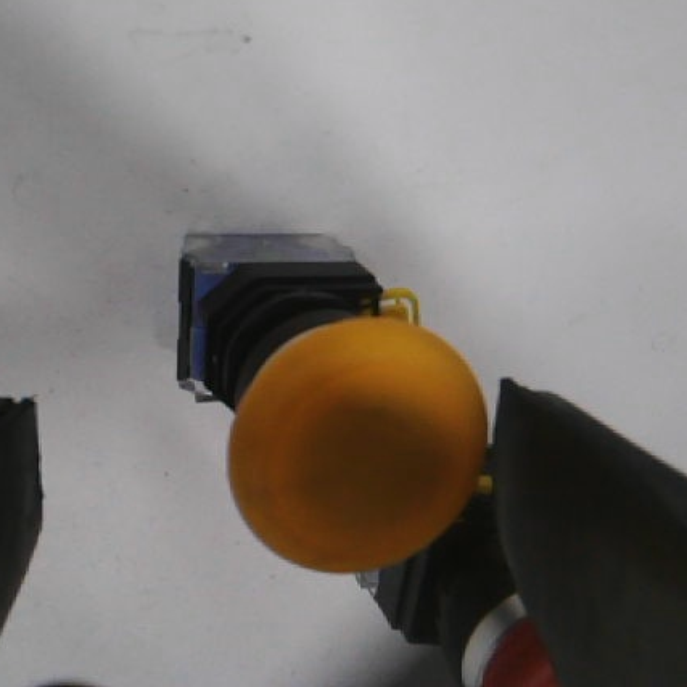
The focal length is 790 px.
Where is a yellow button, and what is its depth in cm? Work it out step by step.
Pixel: (359, 433)
Opposite edges: (230, 444), (485, 444)
Span in the image = 485 - 230 = 255 px
Real span ≈ 3.7 cm
Distance from the camera = focal length * real span / span in the image = 790 * 3.7 / 255 = 11.5 cm
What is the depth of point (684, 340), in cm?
21.4
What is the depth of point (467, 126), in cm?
18.3
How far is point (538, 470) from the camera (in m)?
0.103
